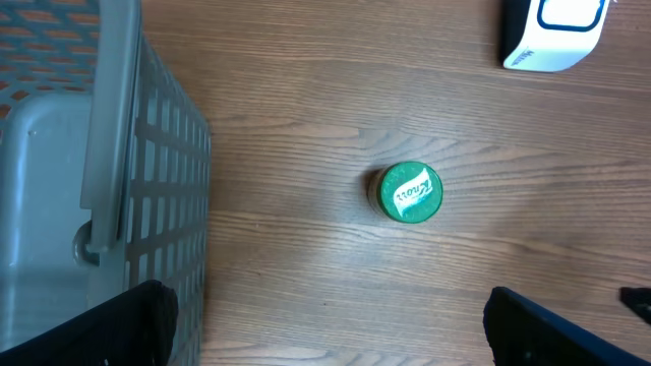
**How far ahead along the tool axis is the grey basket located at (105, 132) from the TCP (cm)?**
7.1

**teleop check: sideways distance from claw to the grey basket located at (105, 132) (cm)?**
9.9 to the left

